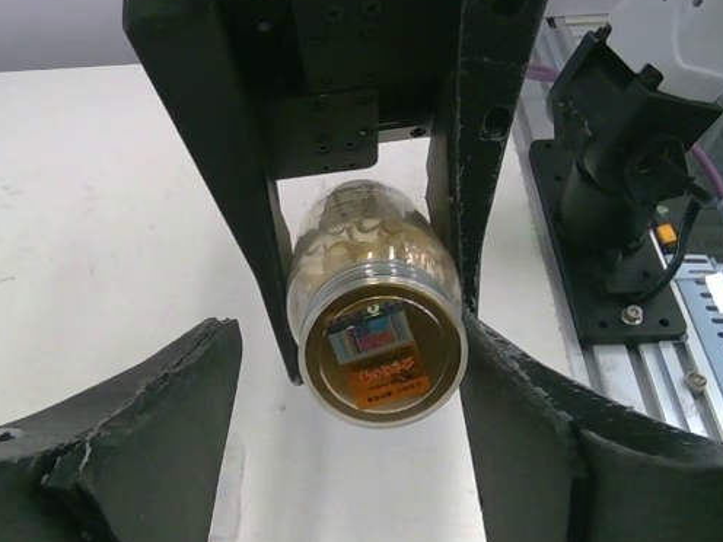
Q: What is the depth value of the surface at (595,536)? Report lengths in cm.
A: ~6.8 centimeters
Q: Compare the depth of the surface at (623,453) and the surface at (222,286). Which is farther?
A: the surface at (222,286)
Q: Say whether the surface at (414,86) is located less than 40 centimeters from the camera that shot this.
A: yes
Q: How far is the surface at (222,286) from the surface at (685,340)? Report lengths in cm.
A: ~32.3 centimeters
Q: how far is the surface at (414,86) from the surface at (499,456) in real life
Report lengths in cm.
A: ~12.8 centimeters
